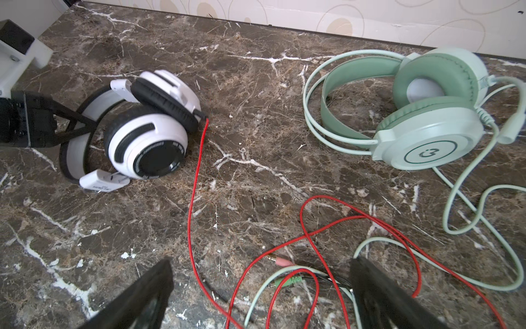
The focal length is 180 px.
Question: To bring the pink plug horizontally closer to the white headset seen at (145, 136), is moving it rightward in the image the wrong way?
Answer: Yes.

Question: If the pink plug were moved to the other side of the white headset, which way would it travel in the picture, left or right?
Answer: Left.

Question: Turn this picture through a full turn: is the mint-green headphones then on the left or right of it?
Answer: Right.

Question: If the mint-green headphones were slid straight up to the top edge of the photo, would it still be in the right half?
Answer: Yes.

